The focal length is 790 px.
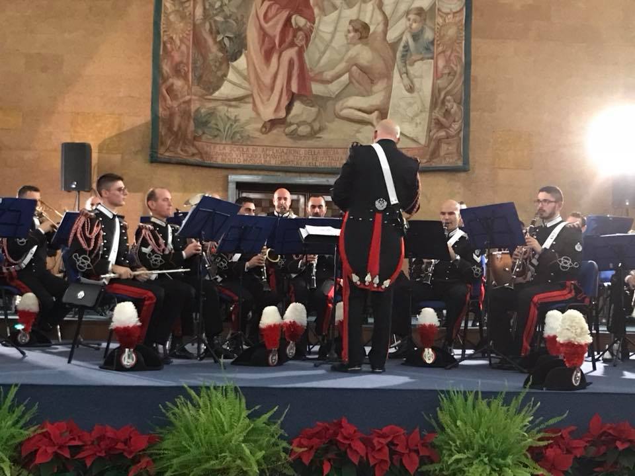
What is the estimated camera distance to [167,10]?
1104 cm

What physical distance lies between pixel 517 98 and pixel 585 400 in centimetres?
811

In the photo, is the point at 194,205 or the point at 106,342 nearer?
the point at 194,205

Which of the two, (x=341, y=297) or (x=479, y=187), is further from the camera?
(x=479, y=187)

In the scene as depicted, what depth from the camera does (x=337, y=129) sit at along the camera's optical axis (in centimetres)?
1151

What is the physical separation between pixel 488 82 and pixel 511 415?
8535 mm

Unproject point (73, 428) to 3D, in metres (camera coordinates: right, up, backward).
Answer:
(-1.19, -0.93, -3.87)

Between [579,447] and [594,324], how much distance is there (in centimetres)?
294

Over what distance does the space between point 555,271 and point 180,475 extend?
3.47m

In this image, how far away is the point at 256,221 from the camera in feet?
19.3

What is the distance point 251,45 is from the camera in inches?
447

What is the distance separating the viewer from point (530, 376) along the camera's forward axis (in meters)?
4.59

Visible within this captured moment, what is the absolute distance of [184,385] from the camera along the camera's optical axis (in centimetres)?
404

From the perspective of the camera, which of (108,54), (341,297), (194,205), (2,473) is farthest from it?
(108,54)

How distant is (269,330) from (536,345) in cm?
236

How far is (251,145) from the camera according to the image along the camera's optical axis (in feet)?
37.2

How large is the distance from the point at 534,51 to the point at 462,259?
20.6ft

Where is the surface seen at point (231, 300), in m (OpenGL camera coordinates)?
(-0.73, -0.53, -6.77)

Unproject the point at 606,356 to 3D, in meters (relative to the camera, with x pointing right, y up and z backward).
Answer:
(2.56, -1.05, -7.01)

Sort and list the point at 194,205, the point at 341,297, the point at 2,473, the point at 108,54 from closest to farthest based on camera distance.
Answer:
the point at 2,473 → the point at 194,205 → the point at 341,297 → the point at 108,54

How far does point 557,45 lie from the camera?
11.7 metres

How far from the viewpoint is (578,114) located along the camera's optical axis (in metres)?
11.7

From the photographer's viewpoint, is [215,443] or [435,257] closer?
[215,443]
